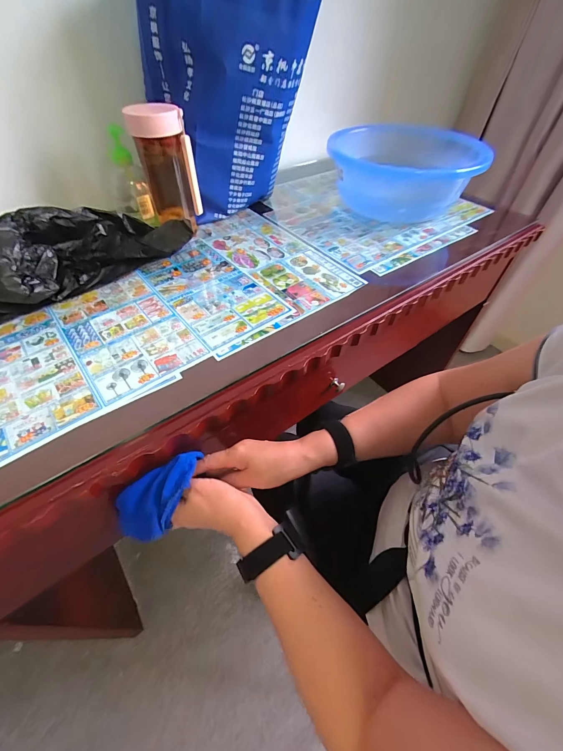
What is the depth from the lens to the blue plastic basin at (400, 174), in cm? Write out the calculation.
Opposite edges: (326, 150), (494, 151)
Actual size across the line of sight ≈ 36.9 cm
Size in the image = sqrt((494 - 326)^2 + (151 - 150)^2) = 168 px
Focal length ≈ 310 px
Depth = focal length * actual size / size in the image = 310 * 36.9 / 168 = 68.1 cm
